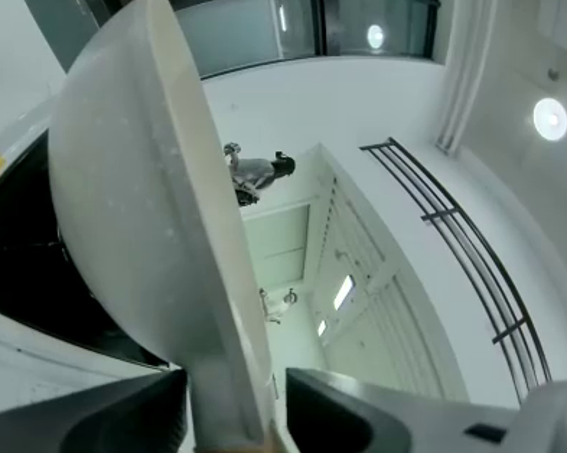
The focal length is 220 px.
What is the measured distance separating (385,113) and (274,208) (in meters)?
2.334

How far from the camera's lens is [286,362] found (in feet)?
17.636

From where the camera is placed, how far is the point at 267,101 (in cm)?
258.2

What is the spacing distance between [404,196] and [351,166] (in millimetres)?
779

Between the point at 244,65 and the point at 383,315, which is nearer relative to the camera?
the point at 244,65

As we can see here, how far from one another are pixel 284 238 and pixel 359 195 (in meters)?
2.438

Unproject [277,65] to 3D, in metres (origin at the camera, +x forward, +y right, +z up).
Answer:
(2.358, 0.002, 1.892)

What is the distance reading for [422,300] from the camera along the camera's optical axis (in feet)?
6.008

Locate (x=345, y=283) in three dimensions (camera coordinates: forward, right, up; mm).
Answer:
(3252, 959, -840)

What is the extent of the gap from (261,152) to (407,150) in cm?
222.9

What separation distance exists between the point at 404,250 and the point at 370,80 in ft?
7.416

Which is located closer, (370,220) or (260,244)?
(370,220)

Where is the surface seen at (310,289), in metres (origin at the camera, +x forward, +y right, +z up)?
(6.658, 0.890, -1.928)

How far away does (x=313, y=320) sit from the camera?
6.159 metres

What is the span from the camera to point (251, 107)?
257.7cm

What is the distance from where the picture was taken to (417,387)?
2.144 metres

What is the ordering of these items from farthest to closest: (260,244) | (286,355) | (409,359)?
(286,355)
(260,244)
(409,359)

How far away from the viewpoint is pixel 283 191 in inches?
145.83

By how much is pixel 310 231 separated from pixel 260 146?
7.462 feet

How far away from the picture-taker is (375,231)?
250.0 centimetres

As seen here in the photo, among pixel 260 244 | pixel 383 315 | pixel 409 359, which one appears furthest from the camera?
pixel 260 244

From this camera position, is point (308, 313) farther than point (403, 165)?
Yes

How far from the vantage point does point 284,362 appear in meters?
5.375
